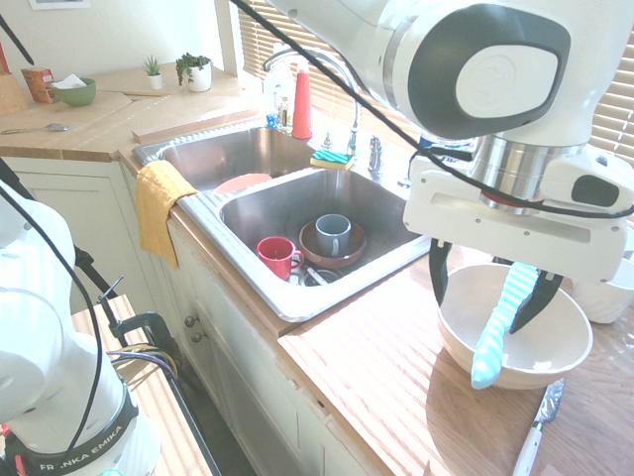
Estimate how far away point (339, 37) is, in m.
0.333
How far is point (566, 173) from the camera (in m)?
0.302
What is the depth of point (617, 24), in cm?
25.4
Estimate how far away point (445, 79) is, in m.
0.243
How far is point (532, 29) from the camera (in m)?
0.233
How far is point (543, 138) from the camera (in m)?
0.295
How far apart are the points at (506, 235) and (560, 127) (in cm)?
11.4
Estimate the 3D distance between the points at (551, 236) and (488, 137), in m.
0.110
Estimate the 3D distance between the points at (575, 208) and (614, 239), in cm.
4.2
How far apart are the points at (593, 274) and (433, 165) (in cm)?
17.2
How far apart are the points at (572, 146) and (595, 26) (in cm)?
8.2
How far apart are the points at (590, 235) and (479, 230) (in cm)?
9.0
